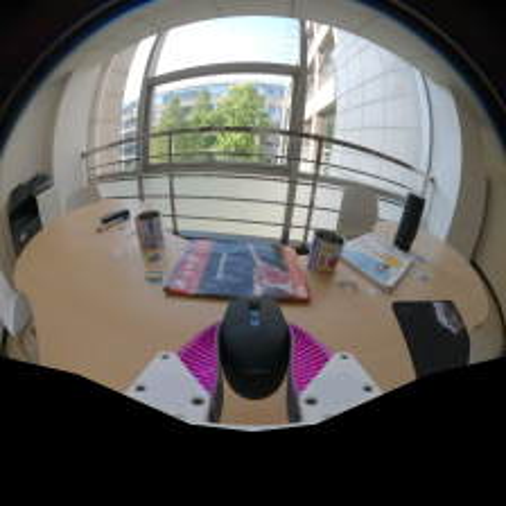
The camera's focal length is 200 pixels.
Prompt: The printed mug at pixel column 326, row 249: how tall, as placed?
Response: 8.1 cm

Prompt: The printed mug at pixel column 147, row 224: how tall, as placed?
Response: 8.1 cm

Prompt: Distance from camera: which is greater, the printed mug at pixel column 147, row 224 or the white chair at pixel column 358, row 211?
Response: the white chair

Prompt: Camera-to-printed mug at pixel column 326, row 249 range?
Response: 39.1 cm

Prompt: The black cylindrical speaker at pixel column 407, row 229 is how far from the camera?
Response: 53.7 cm

